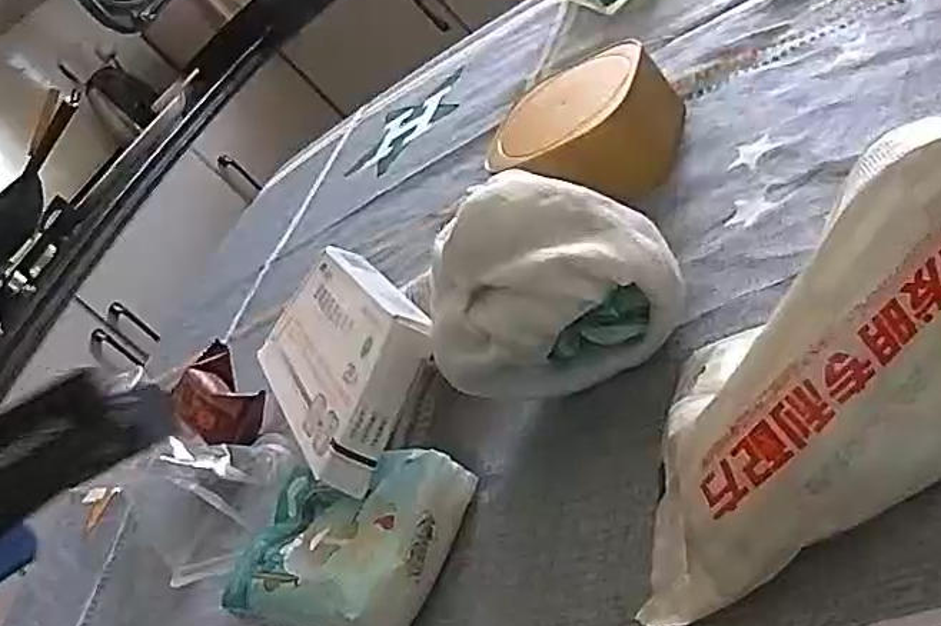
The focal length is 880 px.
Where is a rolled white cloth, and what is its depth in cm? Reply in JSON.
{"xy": [549, 283], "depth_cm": 20.1}
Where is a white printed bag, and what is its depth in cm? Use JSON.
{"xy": [900, 383], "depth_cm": 14.1}
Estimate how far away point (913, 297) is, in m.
0.137
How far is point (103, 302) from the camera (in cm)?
121.1
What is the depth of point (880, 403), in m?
0.142
